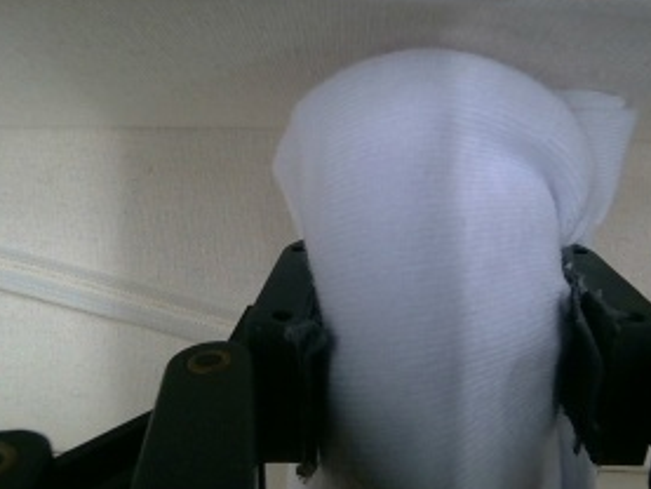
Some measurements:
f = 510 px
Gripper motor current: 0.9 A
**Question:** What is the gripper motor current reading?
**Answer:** The gripper motor current is 0.9 A.

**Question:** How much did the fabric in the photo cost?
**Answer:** The photo doesn't show the price of the fabric, so I can't tell.

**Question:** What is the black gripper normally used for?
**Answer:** Grasping and holding objects

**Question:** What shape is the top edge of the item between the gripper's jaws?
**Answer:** Its top edge is rounded, like a smooth arch.

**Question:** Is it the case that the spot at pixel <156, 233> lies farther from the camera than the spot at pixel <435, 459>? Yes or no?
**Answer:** Yes

